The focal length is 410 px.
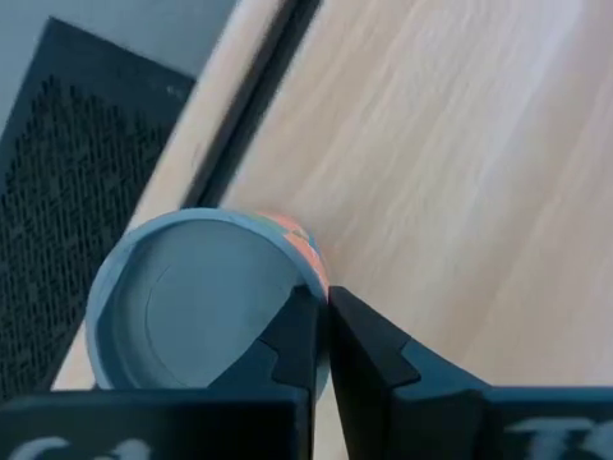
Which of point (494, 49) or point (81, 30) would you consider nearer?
point (494, 49)

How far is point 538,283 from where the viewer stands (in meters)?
0.14

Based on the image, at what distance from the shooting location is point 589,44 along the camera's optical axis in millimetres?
137

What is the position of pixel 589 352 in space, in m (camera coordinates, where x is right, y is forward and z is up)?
(0.094, 0.142, -0.041)

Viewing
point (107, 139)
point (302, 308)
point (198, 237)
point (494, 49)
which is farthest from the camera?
point (107, 139)

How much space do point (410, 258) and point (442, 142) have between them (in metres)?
0.04

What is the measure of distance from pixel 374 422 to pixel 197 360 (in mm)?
66

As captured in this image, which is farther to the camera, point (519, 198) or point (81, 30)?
point (81, 30)

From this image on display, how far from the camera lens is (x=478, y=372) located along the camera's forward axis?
5.62 inches

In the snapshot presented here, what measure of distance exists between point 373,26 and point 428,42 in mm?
19

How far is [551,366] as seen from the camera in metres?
0.14

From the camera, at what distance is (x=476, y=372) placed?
0.14m

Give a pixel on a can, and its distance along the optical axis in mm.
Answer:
(189,300), 116 mm

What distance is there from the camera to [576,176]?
14.0cm

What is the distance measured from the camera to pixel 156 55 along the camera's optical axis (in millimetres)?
764

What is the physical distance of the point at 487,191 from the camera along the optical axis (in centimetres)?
14.1

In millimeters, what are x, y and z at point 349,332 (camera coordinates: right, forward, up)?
(8, 81, -20)

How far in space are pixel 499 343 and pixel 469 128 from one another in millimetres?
73
